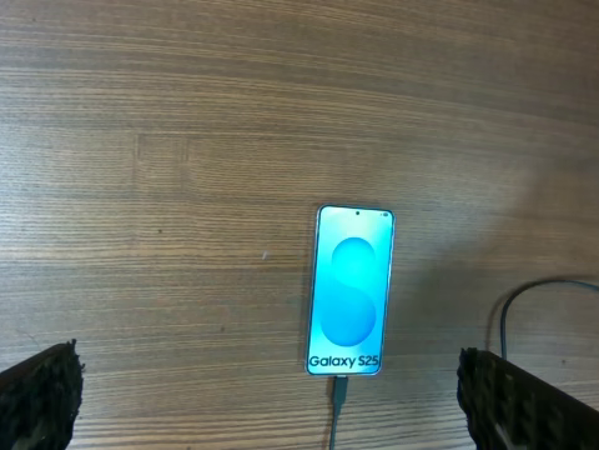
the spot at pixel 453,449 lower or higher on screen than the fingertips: lower
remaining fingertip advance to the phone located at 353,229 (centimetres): 23.9
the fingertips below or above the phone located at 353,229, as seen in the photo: below
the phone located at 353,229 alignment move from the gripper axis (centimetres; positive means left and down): [-6.5, 8.2]
